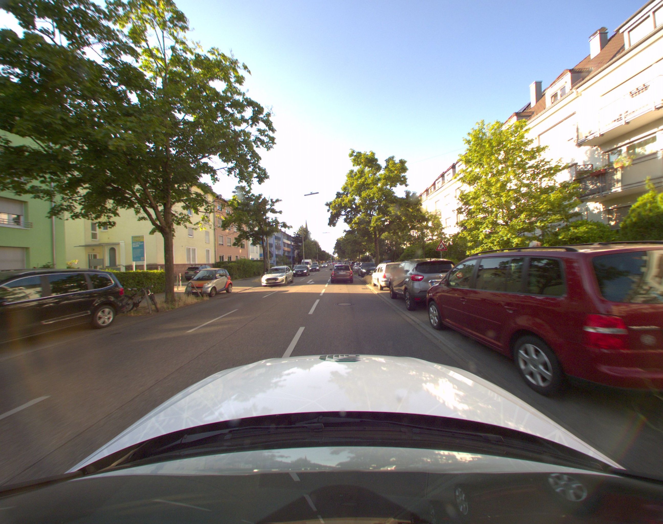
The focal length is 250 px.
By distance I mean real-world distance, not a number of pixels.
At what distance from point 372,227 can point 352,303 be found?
362 inches

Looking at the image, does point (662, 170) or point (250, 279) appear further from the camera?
point (250, 279)

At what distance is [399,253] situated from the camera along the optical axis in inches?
1606

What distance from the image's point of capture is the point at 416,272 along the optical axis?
24.2 feet

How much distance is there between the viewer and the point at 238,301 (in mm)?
11587

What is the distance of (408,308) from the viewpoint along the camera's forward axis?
7565 mm

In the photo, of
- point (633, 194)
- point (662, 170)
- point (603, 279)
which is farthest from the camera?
point (633, 194)

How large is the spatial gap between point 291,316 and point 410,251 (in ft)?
97.4

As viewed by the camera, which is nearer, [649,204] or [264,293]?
[649,204]

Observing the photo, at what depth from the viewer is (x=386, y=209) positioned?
15.7 m

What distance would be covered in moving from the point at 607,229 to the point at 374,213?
13.1 m

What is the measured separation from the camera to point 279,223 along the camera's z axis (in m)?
26.5

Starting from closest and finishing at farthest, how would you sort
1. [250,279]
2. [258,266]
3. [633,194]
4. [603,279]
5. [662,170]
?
[603,279]
[662,170]
[633,194]
[250,279]
[258,266]

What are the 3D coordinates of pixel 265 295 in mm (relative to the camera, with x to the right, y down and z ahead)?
(-3762, 1822, 13189)

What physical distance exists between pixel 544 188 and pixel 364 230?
10281 mm

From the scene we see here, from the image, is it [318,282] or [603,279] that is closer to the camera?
[603,279]

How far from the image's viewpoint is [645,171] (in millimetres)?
10441

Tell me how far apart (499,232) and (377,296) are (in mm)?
8899

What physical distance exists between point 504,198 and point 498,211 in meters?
2.27

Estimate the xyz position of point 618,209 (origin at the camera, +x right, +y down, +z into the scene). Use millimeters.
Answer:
(14350, -2556, 12615)

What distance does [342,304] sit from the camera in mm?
9082

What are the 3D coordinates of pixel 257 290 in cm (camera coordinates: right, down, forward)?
(-527, 198, 1659)

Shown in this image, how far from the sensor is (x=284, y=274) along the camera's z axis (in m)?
19.2
